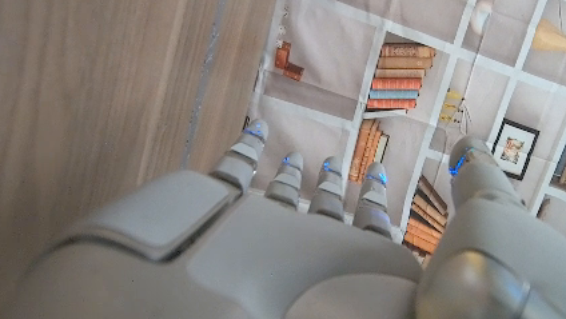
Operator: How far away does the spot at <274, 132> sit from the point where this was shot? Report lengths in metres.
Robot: ~0.604 metres
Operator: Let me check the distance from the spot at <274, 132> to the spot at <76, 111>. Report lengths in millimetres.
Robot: ~435 millimetres
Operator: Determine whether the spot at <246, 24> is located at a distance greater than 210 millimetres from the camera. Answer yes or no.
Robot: Yes
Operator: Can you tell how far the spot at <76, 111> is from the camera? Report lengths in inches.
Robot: ~7.1 inches
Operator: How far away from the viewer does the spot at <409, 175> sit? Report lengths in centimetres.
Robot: ~60.1 centimetres
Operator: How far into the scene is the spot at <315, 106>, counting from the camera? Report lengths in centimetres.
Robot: ~58.4 centimetres
